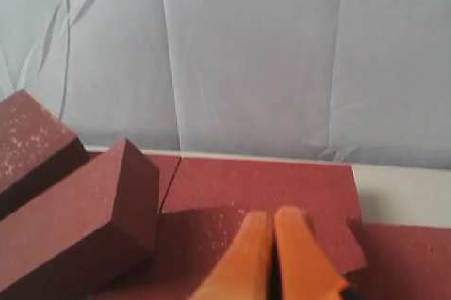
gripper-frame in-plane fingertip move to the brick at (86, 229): Left by 14.4 centimetres, then down by 13.2 centimetres.
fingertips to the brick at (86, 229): 28.5 centimetres.
